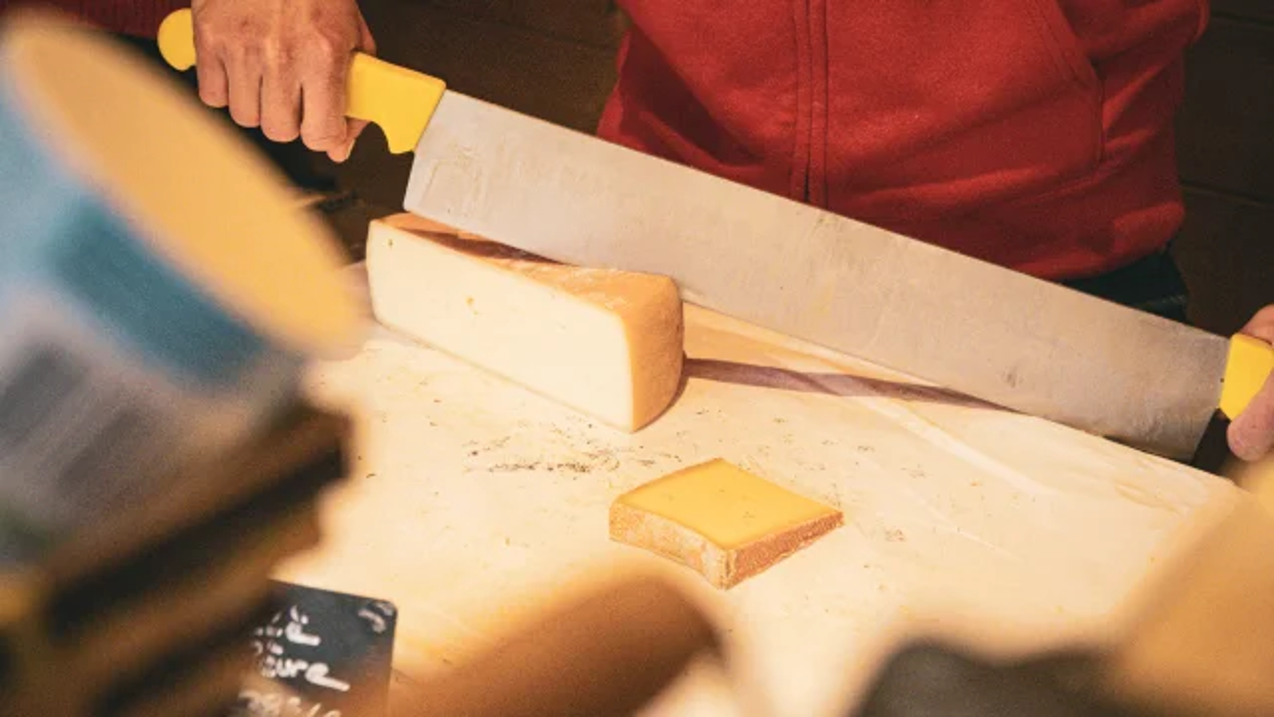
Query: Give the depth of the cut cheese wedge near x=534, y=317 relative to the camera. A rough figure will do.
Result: 0.70 m
